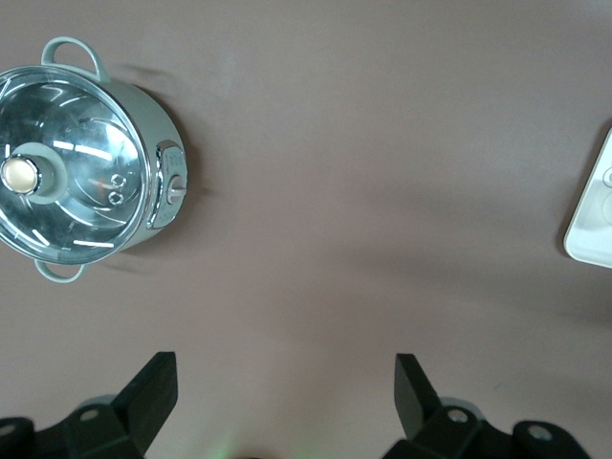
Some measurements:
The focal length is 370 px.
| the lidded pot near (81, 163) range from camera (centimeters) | 52.5 |
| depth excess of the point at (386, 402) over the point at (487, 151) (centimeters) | 11.2 |
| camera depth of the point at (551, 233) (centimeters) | 57.2 |
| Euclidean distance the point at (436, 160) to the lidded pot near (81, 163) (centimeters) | 51.7 |
